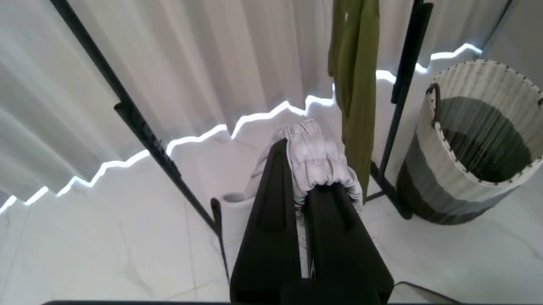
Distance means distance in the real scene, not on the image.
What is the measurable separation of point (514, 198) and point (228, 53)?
132.1 centimetres

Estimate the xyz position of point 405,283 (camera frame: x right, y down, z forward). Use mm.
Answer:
(354, 338, 720)

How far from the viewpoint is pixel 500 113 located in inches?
37.79

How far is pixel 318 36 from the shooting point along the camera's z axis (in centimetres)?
132.3

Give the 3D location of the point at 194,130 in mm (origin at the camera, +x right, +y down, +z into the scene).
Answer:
(-408, -129, 1507)

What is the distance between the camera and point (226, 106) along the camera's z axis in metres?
1.445

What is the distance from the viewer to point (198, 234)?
1.167m

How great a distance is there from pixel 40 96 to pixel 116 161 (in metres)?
0.465

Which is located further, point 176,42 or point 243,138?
point 243,138

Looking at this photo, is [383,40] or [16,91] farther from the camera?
[383,40]

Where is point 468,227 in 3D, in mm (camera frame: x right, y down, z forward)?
(749, 275, 1032)

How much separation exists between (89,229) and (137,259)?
0.318 m

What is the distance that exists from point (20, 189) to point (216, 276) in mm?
1130

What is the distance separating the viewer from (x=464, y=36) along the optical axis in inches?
63.49

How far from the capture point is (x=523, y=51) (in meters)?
1.338

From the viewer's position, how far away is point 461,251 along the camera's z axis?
3.233 feet

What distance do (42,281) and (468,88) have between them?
1.840m

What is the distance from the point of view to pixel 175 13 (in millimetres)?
1061

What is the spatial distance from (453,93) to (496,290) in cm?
68.9

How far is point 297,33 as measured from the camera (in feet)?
4.203

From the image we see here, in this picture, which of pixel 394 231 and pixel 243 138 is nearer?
pixel 394 231
